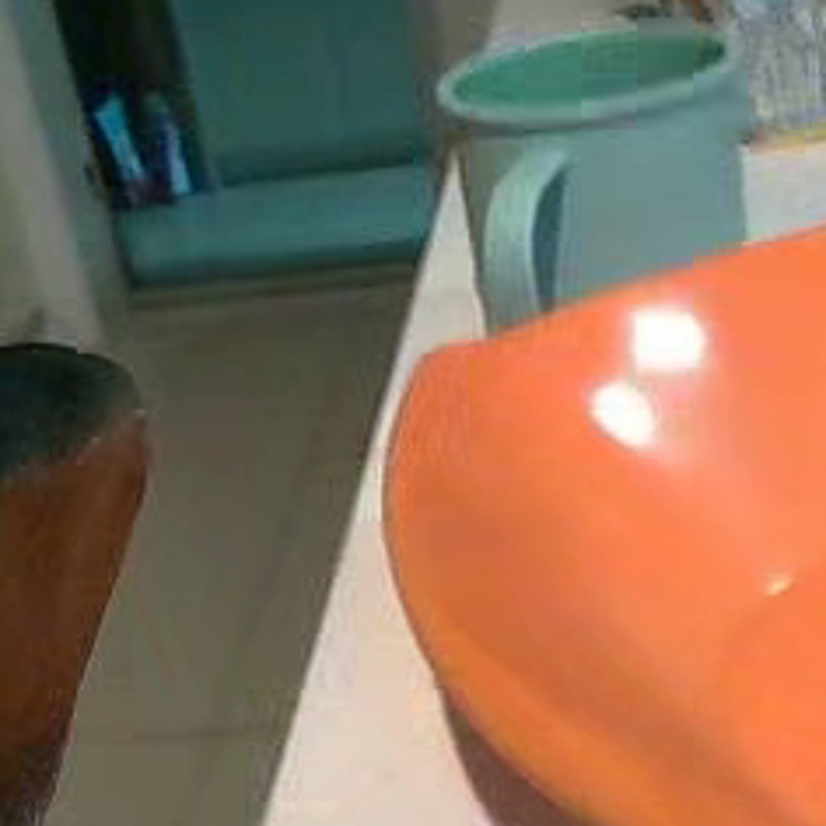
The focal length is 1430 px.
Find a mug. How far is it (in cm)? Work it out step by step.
Position in the image: (603, 131)
Endpoints: (467, 196), (744, 134)
Size in pixels = sqrt((744 - 467)^2 + (196 - 134)^2) = 284 px
True size: about 7.3 cm
Distance = focal length * true size / size in pixels = 1430 * 7.3 / 284 = 36.8 cm
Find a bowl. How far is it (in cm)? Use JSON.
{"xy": [715, 526], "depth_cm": 27.6}
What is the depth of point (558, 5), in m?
0.841
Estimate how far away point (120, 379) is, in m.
0.097
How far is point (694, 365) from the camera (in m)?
0.293
